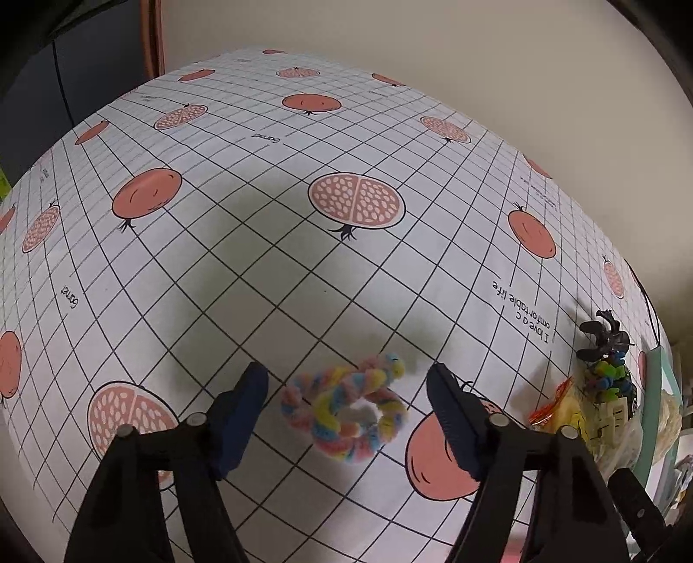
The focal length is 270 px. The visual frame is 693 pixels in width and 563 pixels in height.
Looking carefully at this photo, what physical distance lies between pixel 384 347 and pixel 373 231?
7.9cm

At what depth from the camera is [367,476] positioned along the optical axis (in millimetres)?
108

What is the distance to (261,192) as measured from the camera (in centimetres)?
17.4

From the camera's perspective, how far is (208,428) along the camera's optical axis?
2.70 inches

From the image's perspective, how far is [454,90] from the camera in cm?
34.7

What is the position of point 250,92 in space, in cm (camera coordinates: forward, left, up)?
(25.9, 12.6, 27.5)

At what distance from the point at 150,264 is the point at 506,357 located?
238mm

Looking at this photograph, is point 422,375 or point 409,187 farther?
point 409,187

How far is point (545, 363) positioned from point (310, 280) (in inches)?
6.99

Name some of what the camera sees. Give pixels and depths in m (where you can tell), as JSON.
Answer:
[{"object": "fuzzy pastel rainbow ring", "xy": [347, 412]}, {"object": "pomegranate-print tablecloth", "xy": [303, 269], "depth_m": 0.152}]

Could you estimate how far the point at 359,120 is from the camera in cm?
24.7

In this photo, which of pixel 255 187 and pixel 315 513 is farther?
pixel 255 187

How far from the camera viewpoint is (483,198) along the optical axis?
21.9 centimetres

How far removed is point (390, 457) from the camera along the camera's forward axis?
0.114 metres

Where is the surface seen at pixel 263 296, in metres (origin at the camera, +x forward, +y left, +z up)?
(0.141, 0.045, 0.001)

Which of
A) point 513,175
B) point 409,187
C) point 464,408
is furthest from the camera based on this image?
point 513,175

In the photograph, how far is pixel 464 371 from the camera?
0.459ft

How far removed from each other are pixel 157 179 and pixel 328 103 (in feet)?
0.707
